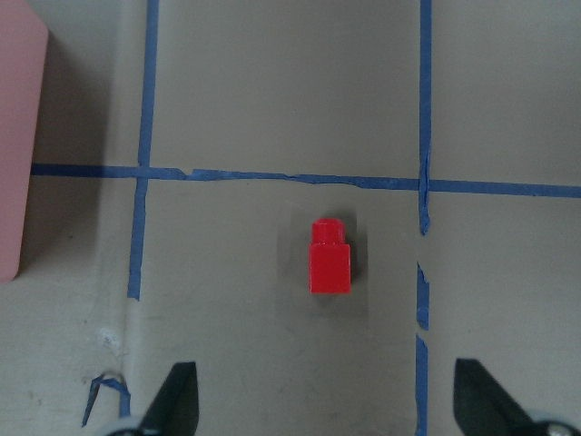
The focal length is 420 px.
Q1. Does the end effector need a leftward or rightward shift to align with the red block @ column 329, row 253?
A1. My answer: right.

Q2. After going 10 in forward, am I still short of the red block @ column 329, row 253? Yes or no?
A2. No

